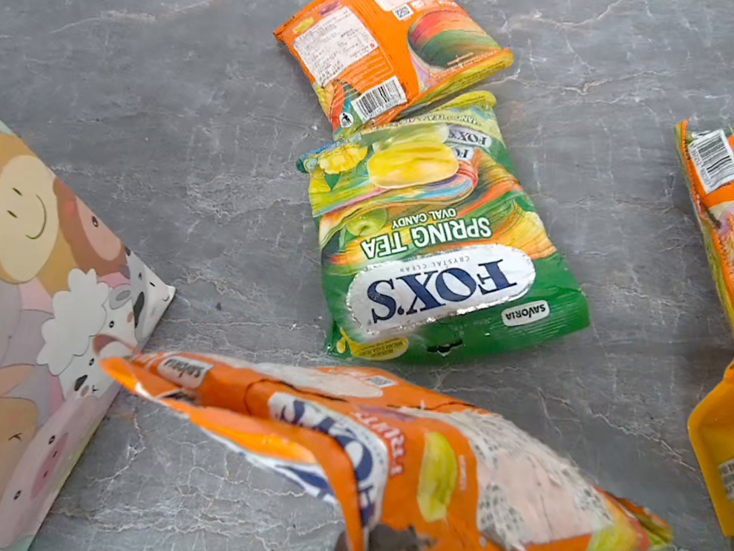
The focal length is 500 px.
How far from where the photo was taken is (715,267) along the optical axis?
250 millimetres

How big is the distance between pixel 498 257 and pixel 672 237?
107mm

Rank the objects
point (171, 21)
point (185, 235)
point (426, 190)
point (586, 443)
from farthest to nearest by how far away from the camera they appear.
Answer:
point (171, 21), point (185, 235), point (426, 190), point (586, 443)

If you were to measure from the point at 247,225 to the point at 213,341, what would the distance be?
7.8 centimetres

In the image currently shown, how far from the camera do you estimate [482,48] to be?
0.35 metres

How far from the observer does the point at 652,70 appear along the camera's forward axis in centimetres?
34.6

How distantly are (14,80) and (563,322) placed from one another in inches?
19.28

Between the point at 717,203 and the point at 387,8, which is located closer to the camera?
the point at 717,203

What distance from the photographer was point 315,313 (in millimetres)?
295

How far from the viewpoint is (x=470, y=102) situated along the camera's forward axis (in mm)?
324

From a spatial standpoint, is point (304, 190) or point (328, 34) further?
point (328, 34)

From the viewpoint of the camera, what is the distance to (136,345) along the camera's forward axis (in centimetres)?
28.0

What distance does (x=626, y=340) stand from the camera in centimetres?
26.3

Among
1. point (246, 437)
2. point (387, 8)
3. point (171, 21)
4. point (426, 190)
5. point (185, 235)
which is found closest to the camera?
point (246, 437)

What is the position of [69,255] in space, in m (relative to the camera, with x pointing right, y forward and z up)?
(-0.126, 0.213, 0.008)

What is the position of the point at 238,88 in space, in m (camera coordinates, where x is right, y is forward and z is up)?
(-0.101, 0.398, 0.139)

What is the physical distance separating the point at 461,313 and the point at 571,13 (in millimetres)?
265

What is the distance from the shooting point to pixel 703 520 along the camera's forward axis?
22.3 cm

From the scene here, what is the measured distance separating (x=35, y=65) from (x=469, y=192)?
417mm

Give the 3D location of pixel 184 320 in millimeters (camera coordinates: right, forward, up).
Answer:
(-111, 305, -25)

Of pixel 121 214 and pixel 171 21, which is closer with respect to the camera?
pixel 121 214

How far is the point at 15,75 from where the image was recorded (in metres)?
0.45

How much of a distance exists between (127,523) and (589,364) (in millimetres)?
248
